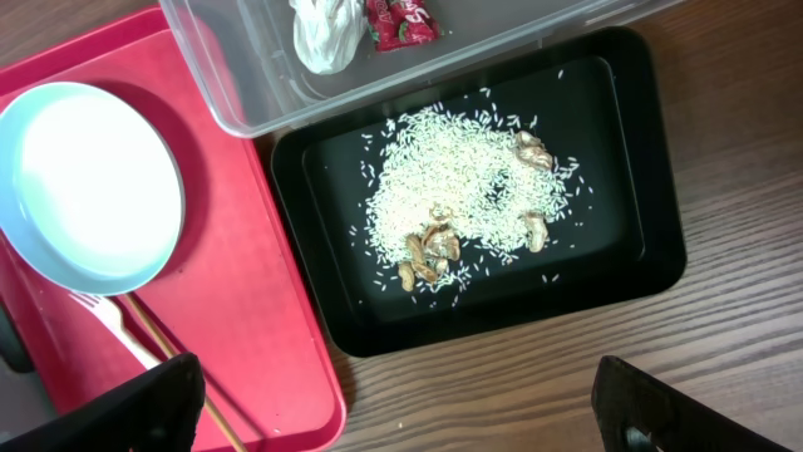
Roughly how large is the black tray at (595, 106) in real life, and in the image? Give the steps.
True size ≈ 27.8 cm
Edge pixels: (301, 265), (667, 149)
Size in pixels = √((667 − 301)² + (265 − 149)²) = 384 px
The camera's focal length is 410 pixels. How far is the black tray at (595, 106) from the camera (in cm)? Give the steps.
Depth = focal length × true size ÷ size in pixels = 410 × 27.8 ÷ 384 = 29.7 cm
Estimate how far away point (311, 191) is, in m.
0.342
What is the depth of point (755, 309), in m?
0.319
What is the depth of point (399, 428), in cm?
38.1
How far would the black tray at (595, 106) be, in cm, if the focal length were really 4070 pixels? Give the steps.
Depth = focal length × true size ÷ size in pixels = 4070 × 27.8 ÷ 384 = 294.7 cm
